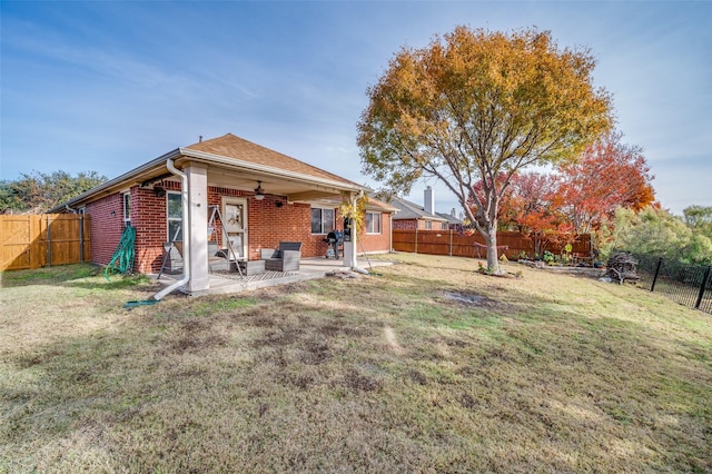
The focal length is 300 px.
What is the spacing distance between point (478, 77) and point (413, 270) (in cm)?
608

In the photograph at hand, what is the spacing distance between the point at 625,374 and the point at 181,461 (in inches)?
166

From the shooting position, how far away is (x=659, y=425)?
2.34m

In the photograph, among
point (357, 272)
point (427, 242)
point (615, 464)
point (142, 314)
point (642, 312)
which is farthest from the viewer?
point (427, 242)

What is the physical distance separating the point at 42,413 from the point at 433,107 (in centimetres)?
1024

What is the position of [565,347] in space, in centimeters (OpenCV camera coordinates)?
(275, 145, 387)

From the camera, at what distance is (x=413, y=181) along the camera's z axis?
1129cm

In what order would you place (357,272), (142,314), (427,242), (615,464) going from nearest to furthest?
(615,464)
(142,314)
(357,272)
(427,242)

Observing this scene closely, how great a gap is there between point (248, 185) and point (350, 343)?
272 inches

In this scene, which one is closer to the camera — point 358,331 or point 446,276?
point 358,331

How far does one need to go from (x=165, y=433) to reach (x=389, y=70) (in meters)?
10.8

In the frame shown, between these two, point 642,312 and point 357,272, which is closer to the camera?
point 642,312

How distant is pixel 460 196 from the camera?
35.1ft

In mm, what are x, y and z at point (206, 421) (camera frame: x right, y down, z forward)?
(-1138, 1401, 2250)

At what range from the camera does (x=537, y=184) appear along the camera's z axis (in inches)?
631

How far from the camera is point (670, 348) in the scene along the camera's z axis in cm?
403

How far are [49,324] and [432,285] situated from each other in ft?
24.3

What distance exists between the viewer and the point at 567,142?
8.91 metres

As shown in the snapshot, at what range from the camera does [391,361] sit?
131 inches

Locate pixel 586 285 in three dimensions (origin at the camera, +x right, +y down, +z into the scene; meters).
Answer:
(6.75, 1.41, 8.65)

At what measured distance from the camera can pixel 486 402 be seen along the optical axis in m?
2.57

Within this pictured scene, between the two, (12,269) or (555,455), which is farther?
(12,269)

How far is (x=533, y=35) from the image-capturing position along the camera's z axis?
8.51 m
